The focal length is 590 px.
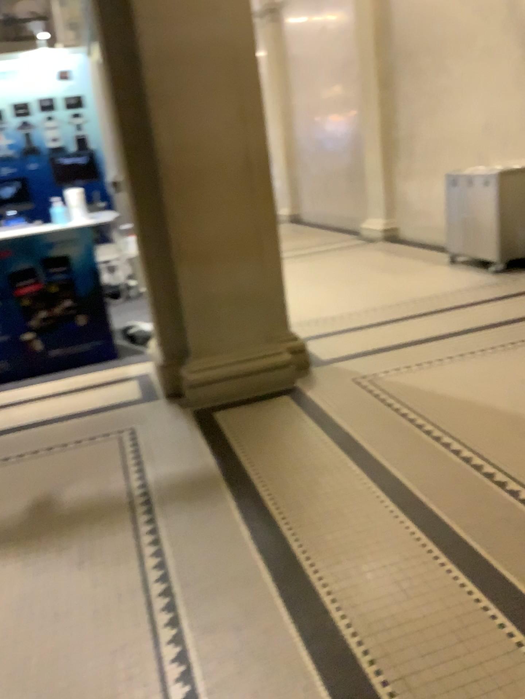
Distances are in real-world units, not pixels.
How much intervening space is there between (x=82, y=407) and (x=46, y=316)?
1046mm

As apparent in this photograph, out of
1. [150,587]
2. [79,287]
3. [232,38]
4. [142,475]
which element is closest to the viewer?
[150,587]

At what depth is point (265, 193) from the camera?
12.1 feet

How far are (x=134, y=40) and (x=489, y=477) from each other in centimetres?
285

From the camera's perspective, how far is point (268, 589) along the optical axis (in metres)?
2.07

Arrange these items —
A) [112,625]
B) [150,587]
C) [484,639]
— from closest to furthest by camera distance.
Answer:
[484,639] → [112,625] → [150,587]

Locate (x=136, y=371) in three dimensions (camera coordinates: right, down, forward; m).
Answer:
(-0.94, 0.22, 4.45)

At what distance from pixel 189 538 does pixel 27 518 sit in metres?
0.83

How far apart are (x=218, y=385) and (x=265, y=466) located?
96 cm

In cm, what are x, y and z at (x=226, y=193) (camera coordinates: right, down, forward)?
(-21, -89, 355)

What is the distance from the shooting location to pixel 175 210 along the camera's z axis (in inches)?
137

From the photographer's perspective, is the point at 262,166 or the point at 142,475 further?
the point at 262,166

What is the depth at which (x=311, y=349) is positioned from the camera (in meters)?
4.39

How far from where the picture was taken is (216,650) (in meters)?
1.84

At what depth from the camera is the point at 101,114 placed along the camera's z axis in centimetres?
334

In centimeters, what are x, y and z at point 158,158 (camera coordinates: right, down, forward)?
(-58, -105, 337)

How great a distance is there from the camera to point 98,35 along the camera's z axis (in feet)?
10.8

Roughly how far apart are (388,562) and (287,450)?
3.23ft

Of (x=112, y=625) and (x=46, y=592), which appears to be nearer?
(x=112, y=625)

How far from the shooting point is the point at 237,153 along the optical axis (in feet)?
11.8

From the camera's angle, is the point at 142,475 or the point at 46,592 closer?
the point at 46,592

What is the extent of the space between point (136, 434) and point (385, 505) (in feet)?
5.16

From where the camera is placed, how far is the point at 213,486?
2.78m
